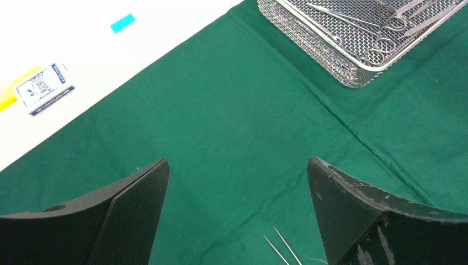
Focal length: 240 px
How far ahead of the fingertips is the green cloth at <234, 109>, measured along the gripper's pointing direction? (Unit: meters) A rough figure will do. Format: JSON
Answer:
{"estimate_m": 0.19}
